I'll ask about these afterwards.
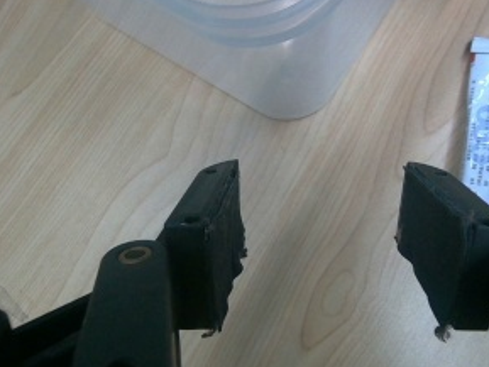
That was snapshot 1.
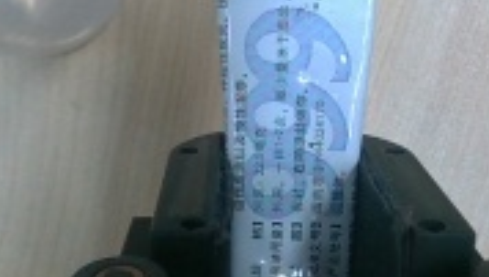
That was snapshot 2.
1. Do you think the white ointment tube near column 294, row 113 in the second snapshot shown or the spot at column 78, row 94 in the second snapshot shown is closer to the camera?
Closer: the white ointment tube near column 294, row 113 in the second snapshot shown
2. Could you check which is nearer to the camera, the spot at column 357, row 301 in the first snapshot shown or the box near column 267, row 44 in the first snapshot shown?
The spot at column 357, row 301 in the first snapshot shown, it seems.
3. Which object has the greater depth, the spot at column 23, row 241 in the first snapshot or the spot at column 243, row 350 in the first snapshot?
Farther: the spot at column 23, row 241 in the first snapshot
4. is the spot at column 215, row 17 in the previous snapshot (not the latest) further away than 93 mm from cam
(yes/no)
Yes.
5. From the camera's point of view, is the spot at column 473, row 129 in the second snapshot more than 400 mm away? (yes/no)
No.
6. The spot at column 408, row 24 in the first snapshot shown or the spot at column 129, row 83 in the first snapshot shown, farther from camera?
the spot at column 129, row 83 in the first snapshot shown
